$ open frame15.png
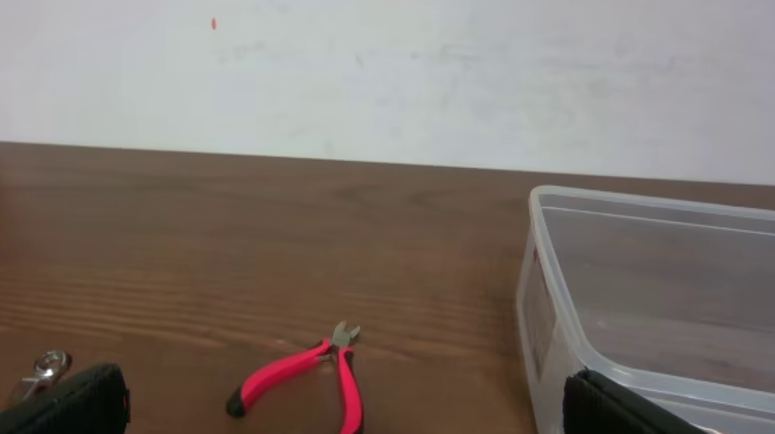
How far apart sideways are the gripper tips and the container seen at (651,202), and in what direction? 0.226 m to the right to line up with the container seen at (651,202).
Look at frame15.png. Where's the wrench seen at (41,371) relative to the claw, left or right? From what I can see, left.
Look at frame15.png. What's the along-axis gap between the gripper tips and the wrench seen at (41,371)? About 0.153 m.
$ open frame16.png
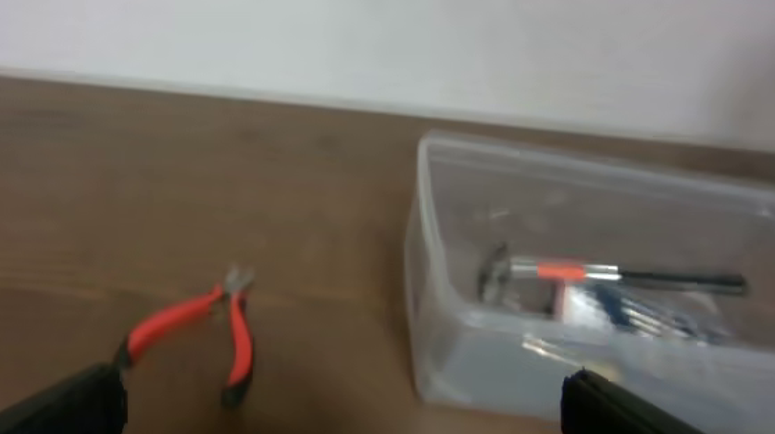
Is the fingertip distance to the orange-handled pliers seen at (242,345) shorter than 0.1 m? No.
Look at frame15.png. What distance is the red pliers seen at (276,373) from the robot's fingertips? It's 0.213 m.
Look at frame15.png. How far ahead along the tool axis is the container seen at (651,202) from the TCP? It's 0.236 m.
